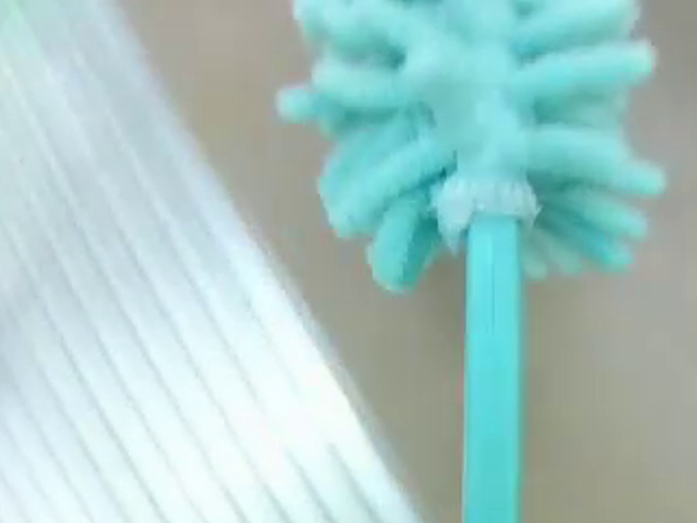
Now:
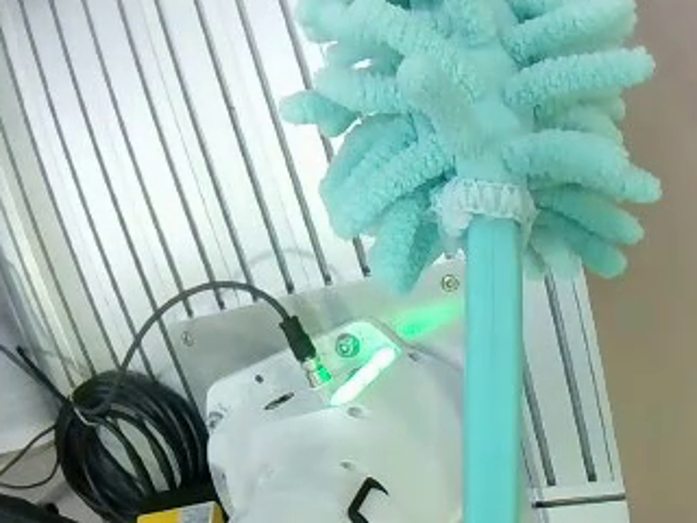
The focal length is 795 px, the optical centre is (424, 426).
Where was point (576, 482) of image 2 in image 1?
out of view
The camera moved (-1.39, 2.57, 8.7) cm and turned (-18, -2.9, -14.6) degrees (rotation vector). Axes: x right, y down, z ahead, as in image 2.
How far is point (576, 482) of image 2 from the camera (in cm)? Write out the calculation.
Same point in image 1: out of view, so can't triangulate
Estimated depth ≈ 48.0 cm
